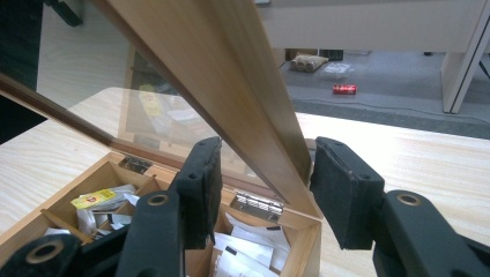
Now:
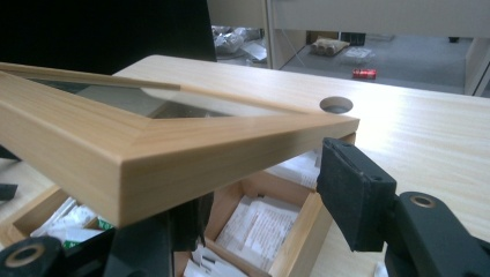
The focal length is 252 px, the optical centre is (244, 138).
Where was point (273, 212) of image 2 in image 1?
out of view
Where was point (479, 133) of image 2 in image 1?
[475, 186]
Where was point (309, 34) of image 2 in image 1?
[288, 51]
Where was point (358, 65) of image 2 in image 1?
[338, 80]
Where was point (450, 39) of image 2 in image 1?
[424, 53]
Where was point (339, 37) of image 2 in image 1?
[317, 53]
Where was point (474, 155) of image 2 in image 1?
[474, 220]
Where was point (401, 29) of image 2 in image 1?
[377, 45]
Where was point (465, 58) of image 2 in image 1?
[440, 70]
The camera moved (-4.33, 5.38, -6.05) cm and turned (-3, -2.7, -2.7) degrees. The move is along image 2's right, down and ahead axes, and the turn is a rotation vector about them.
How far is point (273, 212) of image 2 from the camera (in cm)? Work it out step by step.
Match in image 1: out of view, so can't triangulate
Estimated depth ~ 21.0 cm
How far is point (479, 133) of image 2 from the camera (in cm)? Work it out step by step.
Match in image 1: (475, 186)
Lens distortion: small
Without the rotation = (475, 186) rotated by (3, 2.7, 2.7) degrees = (493, 186)
Shift in y = 186 - 133 = 53 px
Pixels from centre = 186 - 138 = 48 px
Depth = (focal length * move down - pixels from centre * move ahead) / shift = (252 * 5.38 - 48 * (-6.05)) / 53 = (1355.76 - (-290.4)) / 53 = 1646.16 / 53 = 31.1 cm
